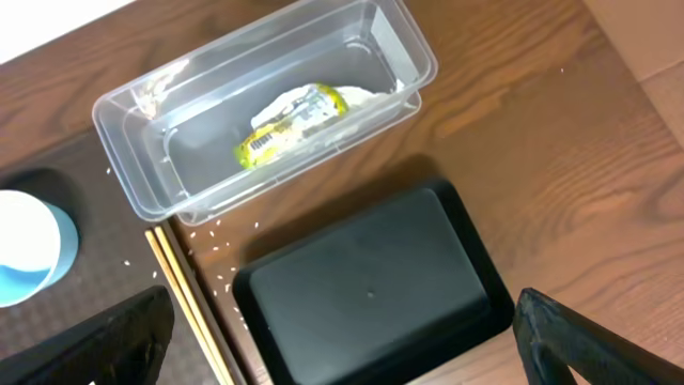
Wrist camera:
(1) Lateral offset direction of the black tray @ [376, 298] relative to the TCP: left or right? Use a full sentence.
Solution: The black tray @ [376, 298] is positioned to the gripper's right.
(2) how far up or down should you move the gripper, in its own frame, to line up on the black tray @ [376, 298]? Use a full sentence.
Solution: The gripper's vertical error to the black tray @ [376, 298], expressed in its own frame, is 8.4in down.
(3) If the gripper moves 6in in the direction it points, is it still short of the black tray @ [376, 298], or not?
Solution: yes
